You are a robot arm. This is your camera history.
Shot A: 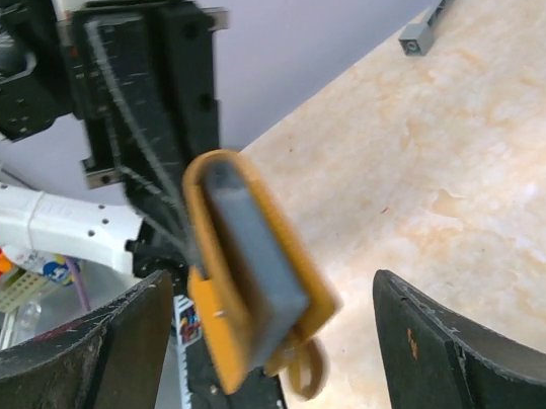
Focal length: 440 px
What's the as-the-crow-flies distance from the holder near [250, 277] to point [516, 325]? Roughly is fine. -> Roughly 0.30 meters
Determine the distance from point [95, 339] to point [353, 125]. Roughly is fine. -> Roughly 0.56 meters
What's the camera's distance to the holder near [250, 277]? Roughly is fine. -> Roughly 0.15 meters
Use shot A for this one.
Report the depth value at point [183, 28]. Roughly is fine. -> Roughly 0.20 meters
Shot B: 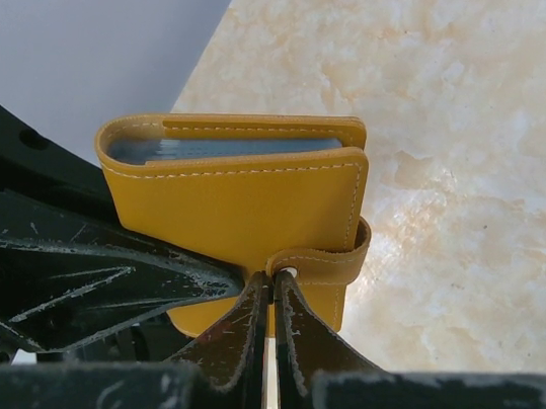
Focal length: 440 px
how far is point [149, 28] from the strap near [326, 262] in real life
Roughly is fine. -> Roughly 0.50 meters
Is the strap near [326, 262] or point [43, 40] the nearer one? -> The strap near [326, 262]
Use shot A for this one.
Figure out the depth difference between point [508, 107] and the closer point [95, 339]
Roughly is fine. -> Roughly 0.39 meters
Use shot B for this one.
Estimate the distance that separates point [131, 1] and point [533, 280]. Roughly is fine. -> Roughly 0.50 meters
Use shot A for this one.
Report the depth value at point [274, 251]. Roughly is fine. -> Roughly 0.16 meters
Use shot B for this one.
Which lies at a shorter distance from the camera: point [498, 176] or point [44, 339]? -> Point [44, 339]
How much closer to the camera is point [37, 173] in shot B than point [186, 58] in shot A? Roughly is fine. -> 0.07 meters
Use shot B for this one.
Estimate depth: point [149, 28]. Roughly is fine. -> Roughly 0.55 meters
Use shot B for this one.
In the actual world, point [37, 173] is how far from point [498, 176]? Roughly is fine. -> Roughly 0.27 meters
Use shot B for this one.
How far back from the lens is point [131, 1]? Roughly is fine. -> Roughly 0.52 meters
